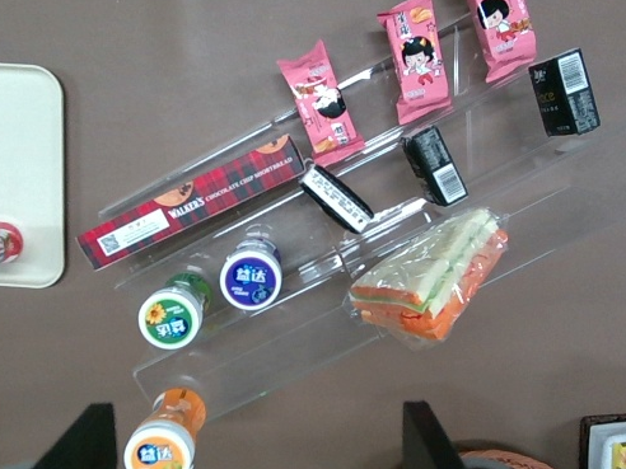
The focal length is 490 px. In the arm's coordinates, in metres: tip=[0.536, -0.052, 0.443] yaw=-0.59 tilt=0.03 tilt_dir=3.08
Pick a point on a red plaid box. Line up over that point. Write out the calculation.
Red plaid box: pixel (192, 203)
Spot straight below the gripper: (296, 233)
Error right in the picture ≈ -0.100 m
Error up in the picture ≈ 0.043 m
Picture right, in the arm's axes = (cos(yaw), sin(yaw)) = (cos(-0.59), sin(-0.59)) = (0.831, -0.556)
Picture up, in the arm's axes = (-sin(yaw), cos(yaw)) = (0.556, 0.831)
Move = error right × picture right + error up × picture up = -0.100 × (0.831, -0.556) + 0.043 × (0.556, 0.831) = (-0.059, 0.091) m
New position = tip + move = (0.536, -0.052) + (-0.059, 0.091) = (0.477, 0.039) m
Length of the move = √((-0.059)² + 0.091²) = 0.108 m
Lined up to begin with (within 0.02 m)? 0.108 ≥ 0.02, so no
